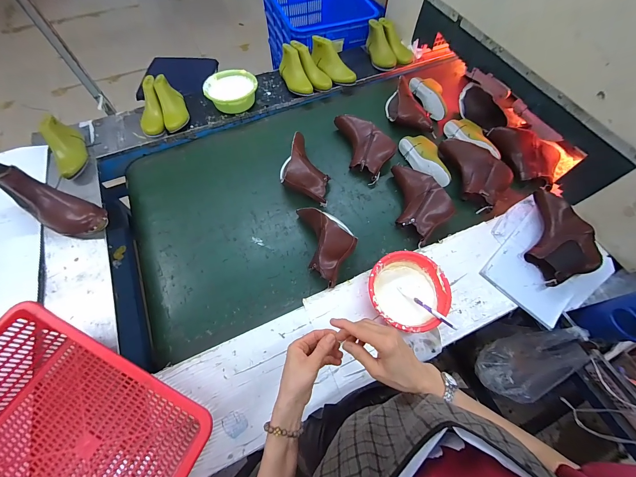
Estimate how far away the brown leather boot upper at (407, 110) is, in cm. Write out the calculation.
Endpoints: (399, 79), (435, 137)
Actual size ~ 25.7 cm
Size in the image = sqrt((435 - 399)**2 + (137 - 79)**2) = 68 px
Focal length ~ 270 px
Depth = focal length * actual size / size in the image = 270 * 25.7 / 68 = 102.0 cm
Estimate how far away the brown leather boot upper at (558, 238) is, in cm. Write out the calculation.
Endpoints: (547, 190), (547, 286)
Actual size ~ 26.5 cm
Size in the image = 286 - 190 = 96 px
Depth = focal length * actual size / size in the image = 270 * 26.5 / 96 = 74.5 cm
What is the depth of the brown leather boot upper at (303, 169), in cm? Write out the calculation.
Endpoints: (296, 131), (324, 205)
Actual size ~ 25.4 cm
Size in the image = sqrt((324 - 296)**2 + (205 - 131)**2) = 79 px
Depth = focal length * actual size / size in the image = 270 * 25.4 / 79 = 86.8 cm
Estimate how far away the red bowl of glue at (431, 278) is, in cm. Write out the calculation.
Endpoints: (368, 291), (451, 291)
Actual size ~ 20.6 cm
Size in the image = 451 - 368 = 83 px
Depth = focal length * actual size / size in the image = 270 * 20.6 / 83 = 67.0 cm
